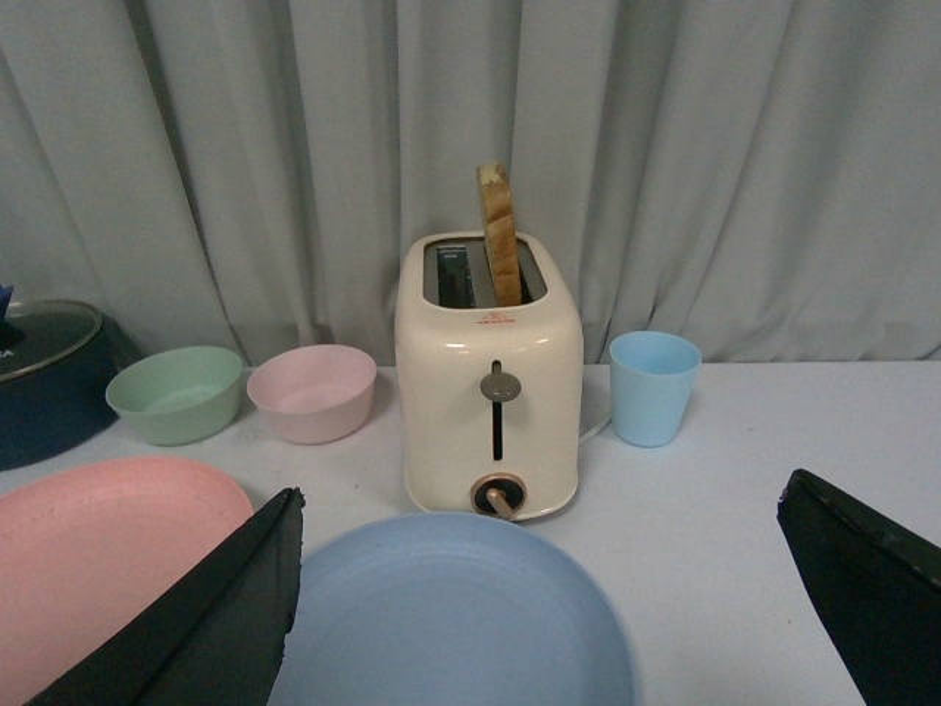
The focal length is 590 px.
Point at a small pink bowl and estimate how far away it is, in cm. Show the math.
Pixel: (312, 393)
Edges: (249, 394), (372, 394)
Size in pixels = 372 - 249 = 123 px
True size ≈ 11.5 cm
Distance = focal length * true size / size in pixels = 590 * 11.5 / 123 = 55.2 cm
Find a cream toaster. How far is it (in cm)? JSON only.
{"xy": [488, 371], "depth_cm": 36.3}
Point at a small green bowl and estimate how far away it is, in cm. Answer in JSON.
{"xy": [158, 390], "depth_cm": 58.0}
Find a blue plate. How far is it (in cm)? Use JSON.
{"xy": [456, 609], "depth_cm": 37.1}
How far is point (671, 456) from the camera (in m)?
0.50
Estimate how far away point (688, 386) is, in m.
0.48
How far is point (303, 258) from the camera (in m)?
0.55
